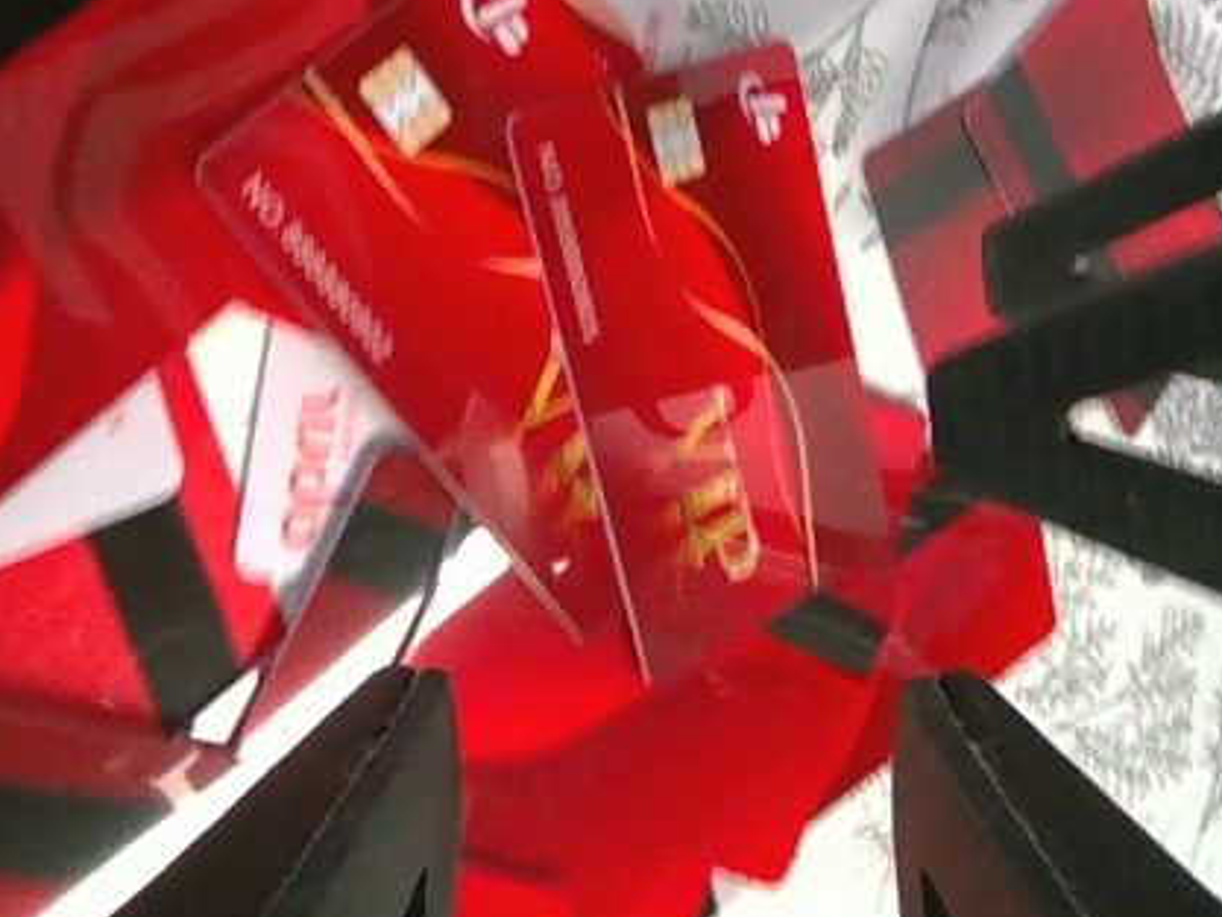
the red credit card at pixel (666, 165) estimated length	9 cm
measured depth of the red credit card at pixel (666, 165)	18 cm
